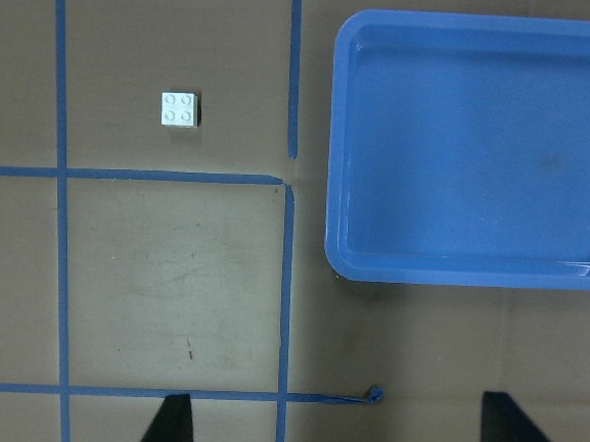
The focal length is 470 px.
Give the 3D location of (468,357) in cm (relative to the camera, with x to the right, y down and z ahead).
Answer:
(19.2, 15.2, 52.0)

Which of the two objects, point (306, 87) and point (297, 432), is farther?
point (297, 432)

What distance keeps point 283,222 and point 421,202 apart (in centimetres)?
14.9

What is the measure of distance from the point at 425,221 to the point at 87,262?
0.366m

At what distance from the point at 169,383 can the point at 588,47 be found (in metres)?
0.568

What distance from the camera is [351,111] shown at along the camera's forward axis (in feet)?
1.624

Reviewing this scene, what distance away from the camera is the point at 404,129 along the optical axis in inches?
19.59

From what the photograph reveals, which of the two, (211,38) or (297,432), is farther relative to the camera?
(297,432)

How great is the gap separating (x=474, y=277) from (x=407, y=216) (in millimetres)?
92

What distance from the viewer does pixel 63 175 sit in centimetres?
50.4

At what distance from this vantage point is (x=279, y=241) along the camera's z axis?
0.509 meters

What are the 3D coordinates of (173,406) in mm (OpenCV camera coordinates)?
(-34, 53, 134)

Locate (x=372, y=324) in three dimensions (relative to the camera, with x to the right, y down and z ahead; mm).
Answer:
(85, 113, 517)

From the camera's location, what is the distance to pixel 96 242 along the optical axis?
1.676 ft

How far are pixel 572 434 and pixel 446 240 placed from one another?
0.269 metres

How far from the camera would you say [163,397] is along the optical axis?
20.69 inches

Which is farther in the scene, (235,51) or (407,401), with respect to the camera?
(407,401)

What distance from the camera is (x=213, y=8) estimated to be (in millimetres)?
489

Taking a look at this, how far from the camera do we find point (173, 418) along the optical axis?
0.128 meters

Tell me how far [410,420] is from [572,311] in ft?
0.704

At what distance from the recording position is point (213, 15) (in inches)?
19.28
